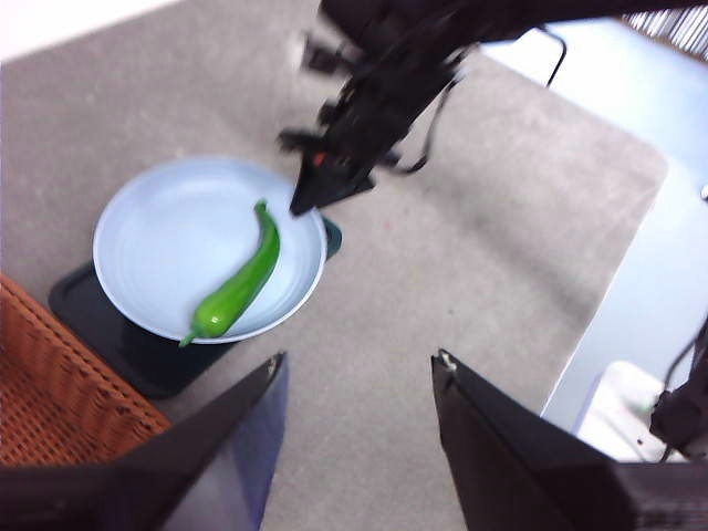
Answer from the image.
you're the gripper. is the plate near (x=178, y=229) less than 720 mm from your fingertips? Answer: Yes.
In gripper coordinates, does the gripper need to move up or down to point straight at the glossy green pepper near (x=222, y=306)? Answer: It's down.
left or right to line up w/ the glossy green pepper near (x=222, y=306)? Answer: left
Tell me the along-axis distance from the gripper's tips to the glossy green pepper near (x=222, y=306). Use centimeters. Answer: Roughly 27.9 cm.
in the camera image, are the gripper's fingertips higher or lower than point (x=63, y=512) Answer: In the camera image, the gripper's fingertips appear higher than point (x=63, y=512).
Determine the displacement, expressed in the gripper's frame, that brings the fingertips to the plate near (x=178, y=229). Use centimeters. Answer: Move 18.4 cm left, 7.1 cm down and 37.1 cm forward.
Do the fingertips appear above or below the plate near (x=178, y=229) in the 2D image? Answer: The fingertips appear below the plate near (x=178, y=229) in the 2D image.
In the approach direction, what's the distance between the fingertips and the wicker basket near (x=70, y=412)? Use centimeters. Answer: It's 21.9 cm.
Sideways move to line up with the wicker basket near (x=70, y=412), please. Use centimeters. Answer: Just about 23.1 cm left.
